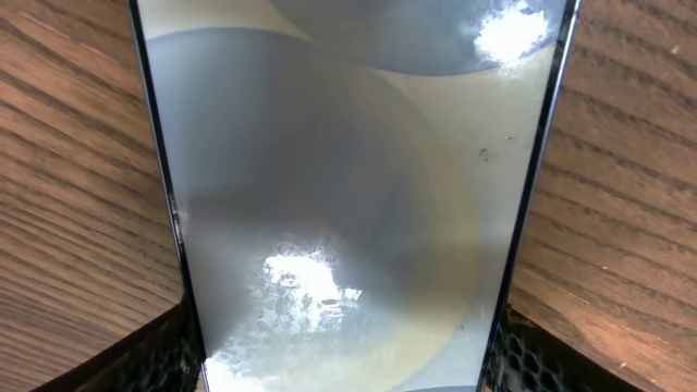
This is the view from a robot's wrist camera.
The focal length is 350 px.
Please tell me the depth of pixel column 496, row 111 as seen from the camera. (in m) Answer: 0.069 m
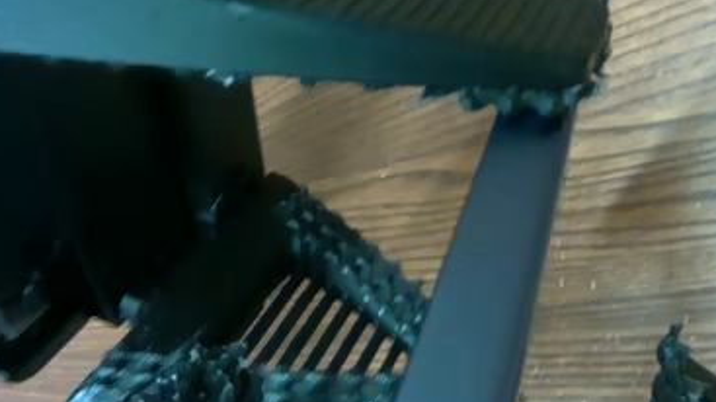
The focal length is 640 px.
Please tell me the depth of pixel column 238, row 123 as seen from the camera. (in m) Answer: 0.148 m
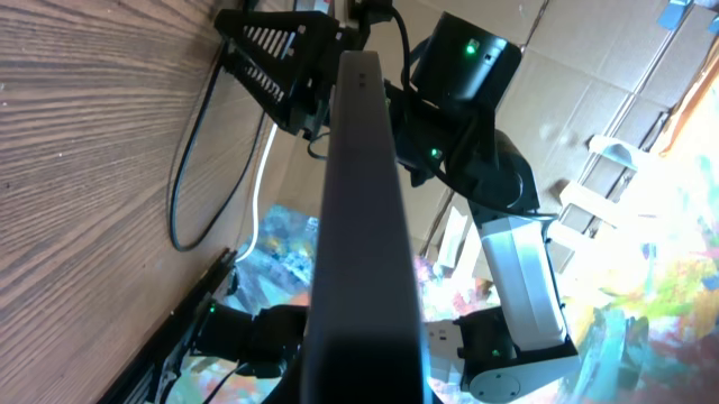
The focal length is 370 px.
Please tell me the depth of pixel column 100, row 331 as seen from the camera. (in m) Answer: 0.277 m
